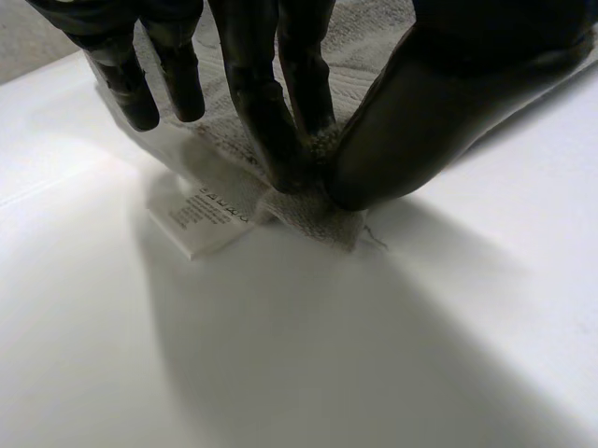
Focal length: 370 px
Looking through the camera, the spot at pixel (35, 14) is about 578 mm away.
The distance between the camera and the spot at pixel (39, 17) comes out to 583 mm.
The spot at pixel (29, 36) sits 588 mm from the camera.
